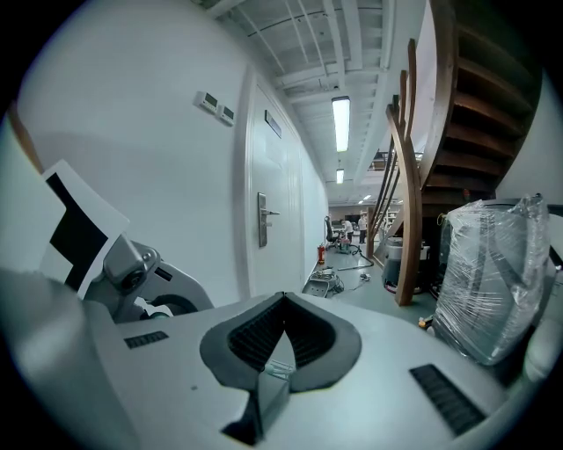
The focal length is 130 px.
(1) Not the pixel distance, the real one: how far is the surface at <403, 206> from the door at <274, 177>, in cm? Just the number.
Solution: 164.8
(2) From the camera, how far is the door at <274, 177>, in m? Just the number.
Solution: 1.077
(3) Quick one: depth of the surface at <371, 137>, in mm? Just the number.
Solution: 1985
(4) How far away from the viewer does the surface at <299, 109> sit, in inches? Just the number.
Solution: 65.6
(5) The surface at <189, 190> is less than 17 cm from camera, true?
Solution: No
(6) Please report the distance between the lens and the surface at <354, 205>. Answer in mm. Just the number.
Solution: 4855
